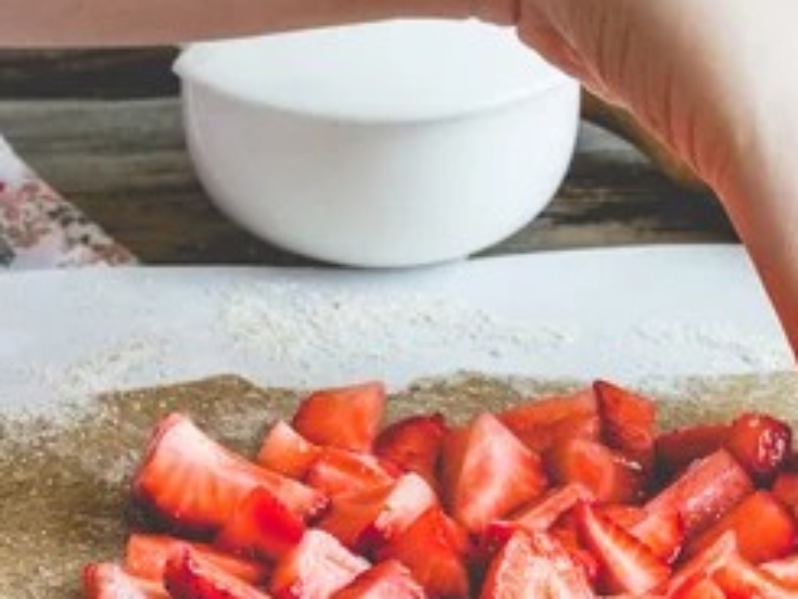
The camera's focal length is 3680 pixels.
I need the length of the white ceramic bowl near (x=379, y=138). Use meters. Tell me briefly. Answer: Around 0.088 metres long.
